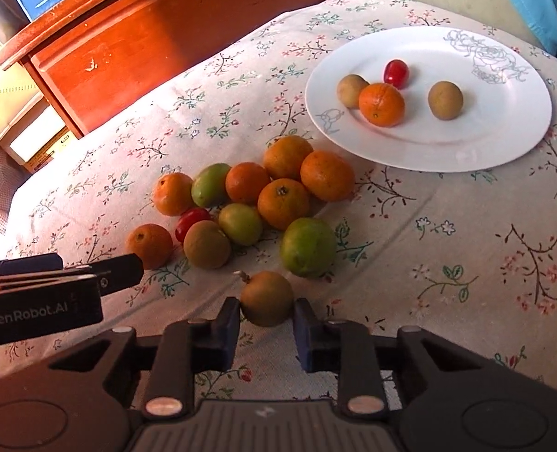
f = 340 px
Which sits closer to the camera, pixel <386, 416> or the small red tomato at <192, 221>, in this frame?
pixel <386, 416>
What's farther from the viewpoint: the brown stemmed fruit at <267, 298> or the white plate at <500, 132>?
white plate
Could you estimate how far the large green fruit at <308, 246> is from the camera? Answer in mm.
173
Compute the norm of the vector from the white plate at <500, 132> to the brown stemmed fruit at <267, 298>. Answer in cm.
19.2
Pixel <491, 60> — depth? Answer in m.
0.235
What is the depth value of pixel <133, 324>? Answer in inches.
7.7
